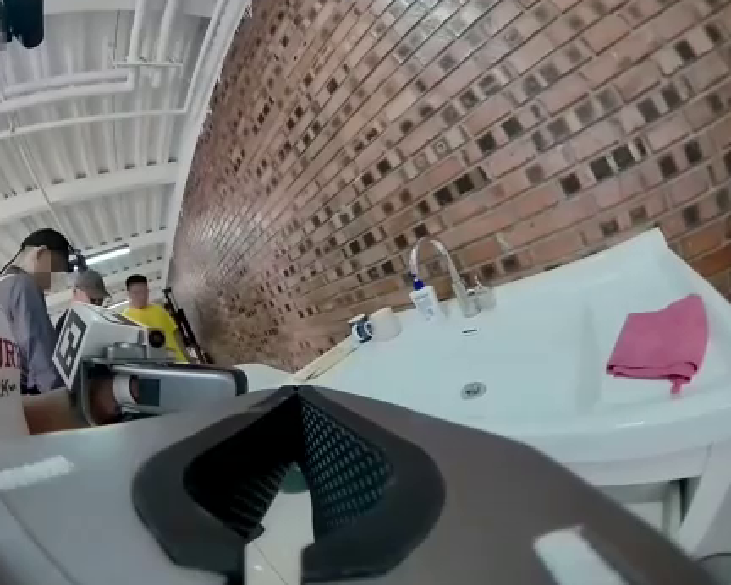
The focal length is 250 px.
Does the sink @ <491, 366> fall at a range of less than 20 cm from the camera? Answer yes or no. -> No
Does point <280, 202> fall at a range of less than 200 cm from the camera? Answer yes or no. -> Yes
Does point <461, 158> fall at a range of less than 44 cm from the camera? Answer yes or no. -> No
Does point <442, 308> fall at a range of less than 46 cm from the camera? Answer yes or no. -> No
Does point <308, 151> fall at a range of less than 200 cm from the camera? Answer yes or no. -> Yes
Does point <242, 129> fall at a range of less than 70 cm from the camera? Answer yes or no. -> No
